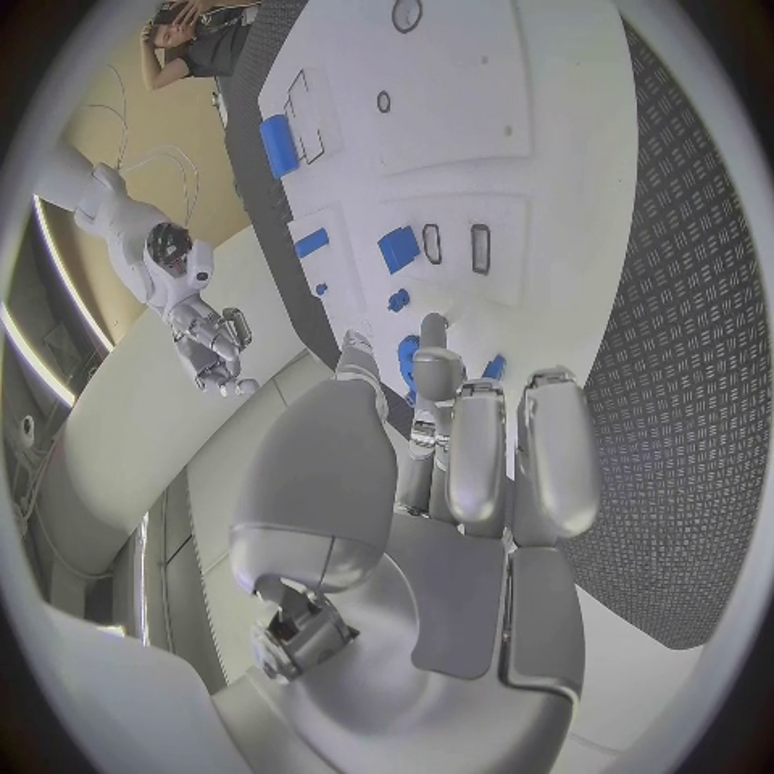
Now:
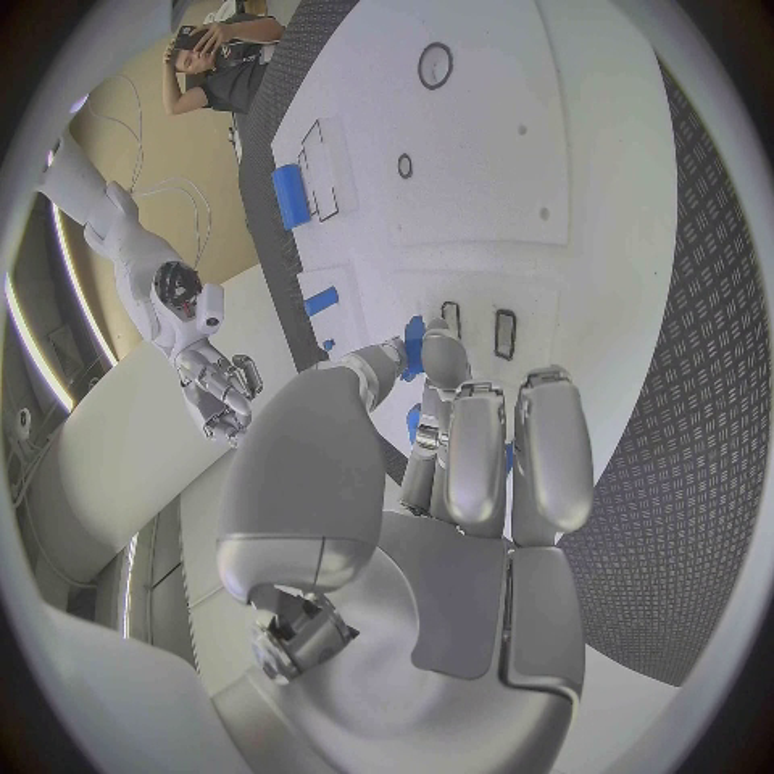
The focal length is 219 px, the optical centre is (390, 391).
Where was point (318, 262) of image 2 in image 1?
[307, 206]
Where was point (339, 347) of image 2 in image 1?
[331, 290]
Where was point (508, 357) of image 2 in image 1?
[485, 271]
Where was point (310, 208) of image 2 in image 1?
[297, 154]
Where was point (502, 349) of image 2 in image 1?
[479, 264]
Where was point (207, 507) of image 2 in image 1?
[211, 471]
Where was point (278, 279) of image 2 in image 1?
[268, 231]
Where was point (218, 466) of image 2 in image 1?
[220, 430]
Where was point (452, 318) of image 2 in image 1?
[433, 240]
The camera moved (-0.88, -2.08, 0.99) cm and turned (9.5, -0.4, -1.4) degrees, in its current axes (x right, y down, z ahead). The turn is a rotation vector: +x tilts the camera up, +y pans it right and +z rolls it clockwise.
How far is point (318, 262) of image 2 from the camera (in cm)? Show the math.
Same point in image 1: (307, 206)
Lens distortion: too large to triangulate
Estimated depth ≈ 25.1 cm
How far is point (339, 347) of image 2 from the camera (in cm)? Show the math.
Same point in image 1: (331, 290)
Lens distortion: too large to triangulate
Estimated depth ≈ 29.7 cm
